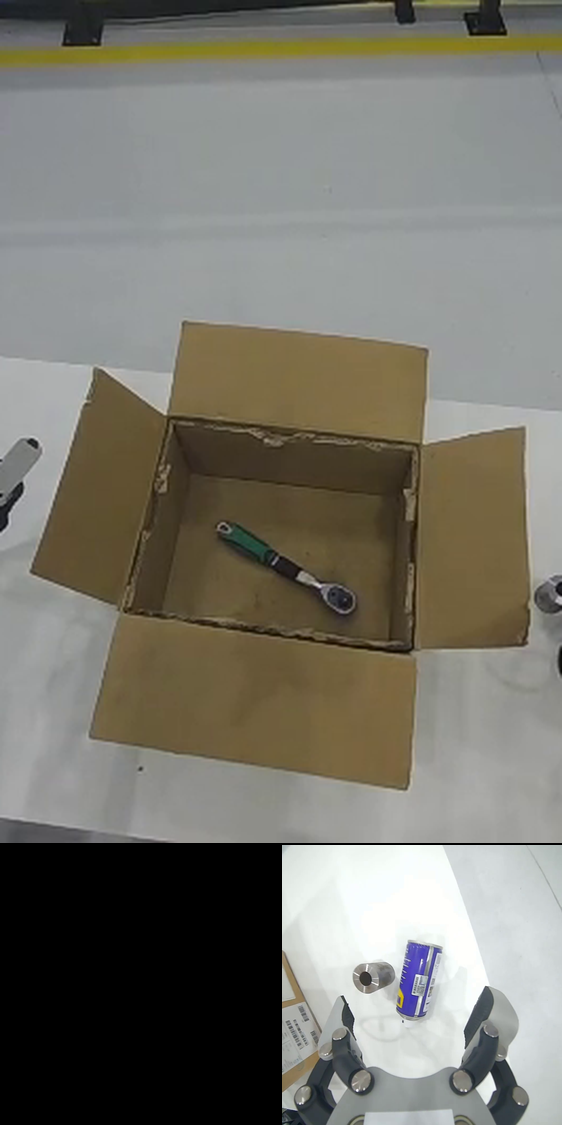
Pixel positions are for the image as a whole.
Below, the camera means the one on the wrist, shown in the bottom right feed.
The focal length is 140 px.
<question>Which of these two is further from the camera: point (356, 1069), the blue spray can at (418, 980)?</question>
<answer>the blue spray can at (418, 980)</answer>
<question>How far is it from point (356, 1069) over to the blue spray can at (418, 980) in cm?</question>
<answer>10.7 cm</answer>
<question>Tell me how far into the scene the steel cylinder at (373, 974) sits, measured from the camera. Use cm.</question>
<answer>16.3 cm</answer>
<question>Tell me the distance from the camera to point (481, 971). Use cm.</question>
<answer>18.4 cm</answer>
<question>Checking: how far is point (454, 1034) from my camera right now in cm?</question>
<answer>21.5 cm</answer>
<question>What's the distance from my viewpoint to point (451, 1033) in cm?</question>
<answer>21.5 cm</answer>
<question>Say how far point (451, 1033) is from the steel cylinder at (373, 974). Use cm.</question>
<answer>14.6 cm</answer>
